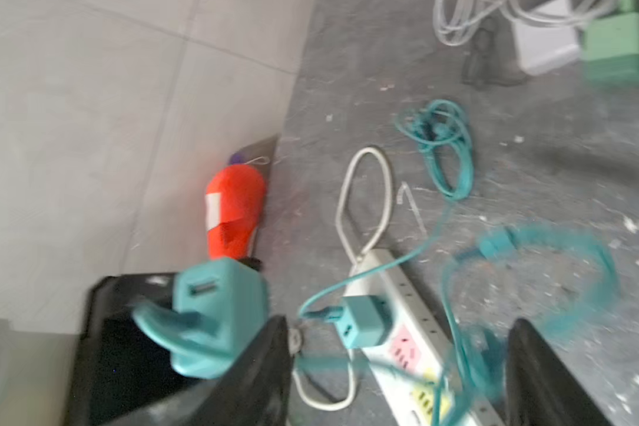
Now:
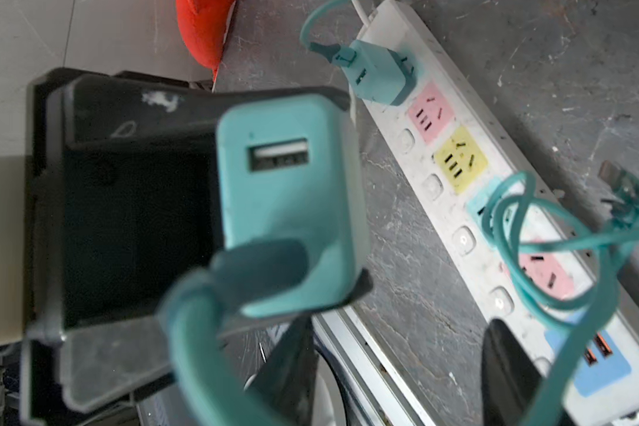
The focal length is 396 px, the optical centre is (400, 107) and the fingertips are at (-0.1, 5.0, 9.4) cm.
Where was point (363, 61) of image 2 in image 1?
[348, 317]
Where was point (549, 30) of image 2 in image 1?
[483, 278]
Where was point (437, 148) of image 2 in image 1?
[413, 386]
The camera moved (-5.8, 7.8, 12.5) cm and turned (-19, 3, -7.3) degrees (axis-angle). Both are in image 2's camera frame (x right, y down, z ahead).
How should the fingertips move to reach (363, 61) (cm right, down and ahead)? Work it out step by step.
Same point in image 1: (348, 317)
Lens distortion: small, but non-square pixels can throw off triangulation
Depth by eye: about 28.6 cm
Right of the camera: about -2.7 cm
Down from the camera: about -3.1 cm
From the fingertips = (right, down, depth) - fingertips = (-2.7, -3.1, 28.6) - (-0.1, 5.0, 9.4) = (-2.6, -8.1, 19.2) cm
Would the fingertips close on that exact spot? no
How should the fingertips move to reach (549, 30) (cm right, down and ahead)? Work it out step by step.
Same point in image 1: (483, 278)
Lens distortion: small, but non-square pixels can throw off triangulation
Depth by eye: about 27.3 cm
Right of the camera: about 10.3 cm
Down from the camera: about -5.0 cm
From the fingertips = (right, down, depth) - fingertips = (10.3, -5.0, 27.3) - (-0.1, 5.0, 9.4) = (10.4, -10.0, 17.9) cm
Would the fingertips close on that exact spot? no
